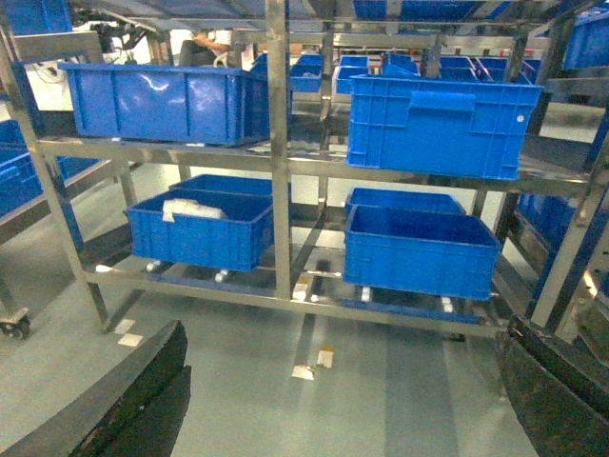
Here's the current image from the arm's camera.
Is point column 316, row 304 or is point column 382, row 110 the farther one from the camera?
Point column 316, row 304
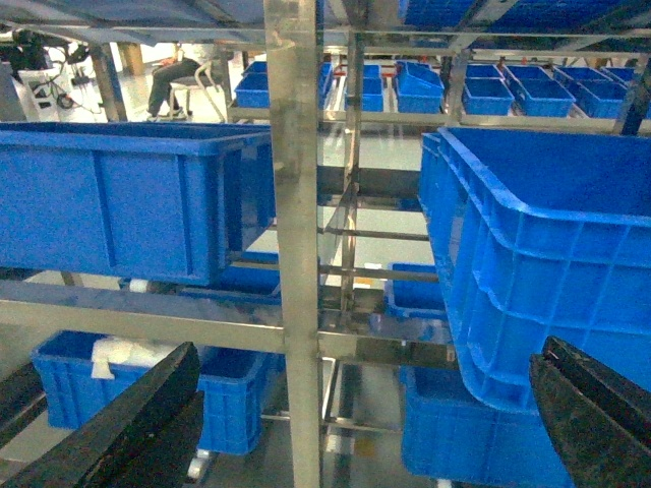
Is point column 447, row 458 or is point column 468, row 376 the farther one from the camera?
Point column 447, row 458
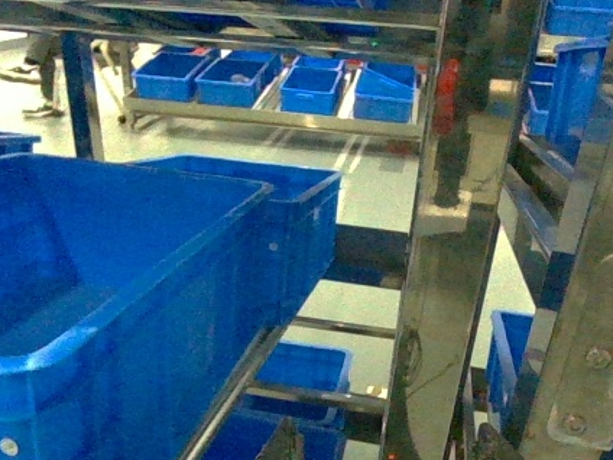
Is point column 521, row 446 or is point column 336, row 379 the farther one from the camera?
Point column 336, row 379
